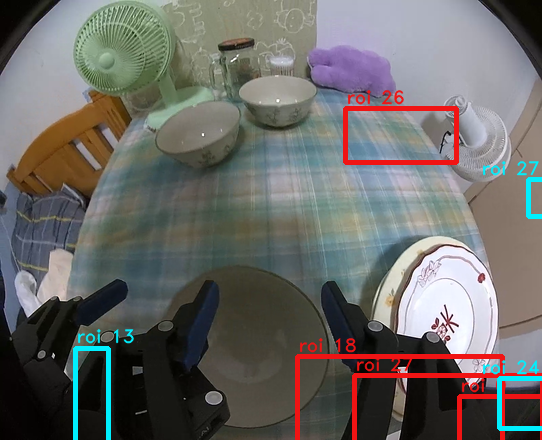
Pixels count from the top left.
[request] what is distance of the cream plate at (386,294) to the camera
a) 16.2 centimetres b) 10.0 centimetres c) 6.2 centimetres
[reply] a
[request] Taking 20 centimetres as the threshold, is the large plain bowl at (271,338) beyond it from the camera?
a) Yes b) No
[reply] b
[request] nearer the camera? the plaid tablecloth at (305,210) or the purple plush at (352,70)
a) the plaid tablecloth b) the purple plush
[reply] a
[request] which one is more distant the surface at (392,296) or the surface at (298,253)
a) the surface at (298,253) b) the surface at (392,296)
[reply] a
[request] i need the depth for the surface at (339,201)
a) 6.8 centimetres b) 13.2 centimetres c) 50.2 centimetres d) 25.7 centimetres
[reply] d
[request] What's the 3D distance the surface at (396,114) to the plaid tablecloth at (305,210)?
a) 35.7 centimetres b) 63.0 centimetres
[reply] a
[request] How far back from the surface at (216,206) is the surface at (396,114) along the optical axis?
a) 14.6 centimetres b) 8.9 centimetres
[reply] b
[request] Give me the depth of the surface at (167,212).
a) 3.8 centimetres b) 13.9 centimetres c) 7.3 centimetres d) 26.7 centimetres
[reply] d
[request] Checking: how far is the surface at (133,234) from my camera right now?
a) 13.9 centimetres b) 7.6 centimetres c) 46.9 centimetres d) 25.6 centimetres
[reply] d
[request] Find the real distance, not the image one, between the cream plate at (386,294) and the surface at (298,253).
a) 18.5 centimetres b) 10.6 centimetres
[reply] b
